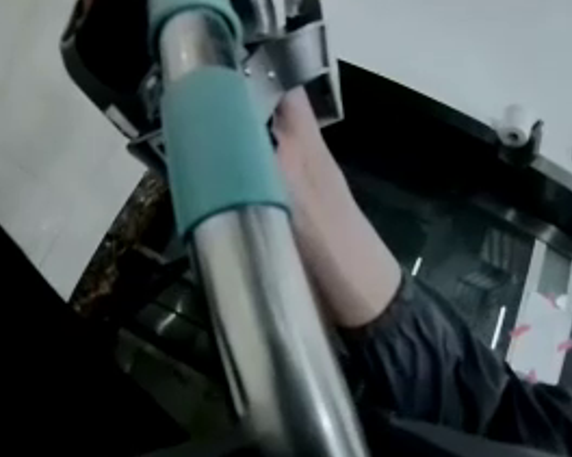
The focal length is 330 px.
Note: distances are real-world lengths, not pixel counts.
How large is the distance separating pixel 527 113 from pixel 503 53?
439 mm

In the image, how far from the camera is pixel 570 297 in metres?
0.900

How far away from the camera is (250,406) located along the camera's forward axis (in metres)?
0.075

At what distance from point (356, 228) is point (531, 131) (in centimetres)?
92.7

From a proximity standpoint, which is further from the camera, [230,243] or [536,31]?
[536,31]

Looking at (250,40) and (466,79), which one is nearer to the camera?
(250,40)

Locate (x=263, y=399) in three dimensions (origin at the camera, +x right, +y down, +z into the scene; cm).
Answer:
(-0.7, 4.3, 7.5)

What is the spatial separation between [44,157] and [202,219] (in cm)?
68.4

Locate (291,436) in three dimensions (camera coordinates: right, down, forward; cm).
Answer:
(0.0, 5.1, 7.1)

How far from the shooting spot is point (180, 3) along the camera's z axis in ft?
0.363

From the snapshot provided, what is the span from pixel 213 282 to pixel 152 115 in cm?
11.2

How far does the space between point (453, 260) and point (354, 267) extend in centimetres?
92.6

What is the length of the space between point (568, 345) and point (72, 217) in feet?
5.073

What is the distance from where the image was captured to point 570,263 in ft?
3.089

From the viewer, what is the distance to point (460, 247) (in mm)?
1013

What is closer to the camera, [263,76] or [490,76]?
[263,76]

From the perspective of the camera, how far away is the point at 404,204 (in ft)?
3.568

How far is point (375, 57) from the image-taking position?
1057mm

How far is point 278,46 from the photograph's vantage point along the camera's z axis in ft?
0.537

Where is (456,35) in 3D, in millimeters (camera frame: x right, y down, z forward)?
(623, -764, 1084)

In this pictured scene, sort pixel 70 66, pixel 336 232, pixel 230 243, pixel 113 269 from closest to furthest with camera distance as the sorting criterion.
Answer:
pixel 230 243 → pixel 70 66 → pixel 336 232 → pixel 113 269

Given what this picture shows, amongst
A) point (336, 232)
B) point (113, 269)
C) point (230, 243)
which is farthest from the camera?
point (113, 269)

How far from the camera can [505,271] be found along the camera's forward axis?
3.167 ft
